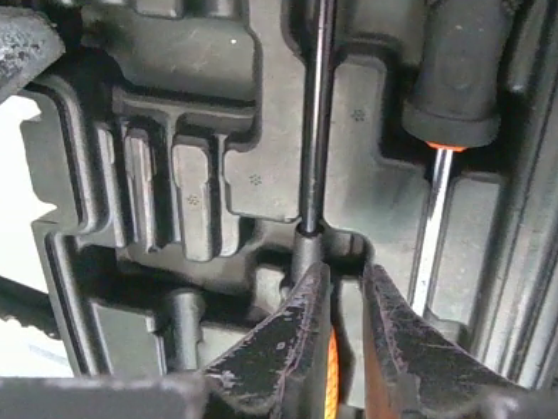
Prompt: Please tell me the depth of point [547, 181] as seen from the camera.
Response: Close to 140 millimetres.

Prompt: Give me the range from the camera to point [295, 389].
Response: Depth: 72 millimetres.

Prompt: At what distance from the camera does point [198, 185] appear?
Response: It's roughly 171 millimetres from the lens.

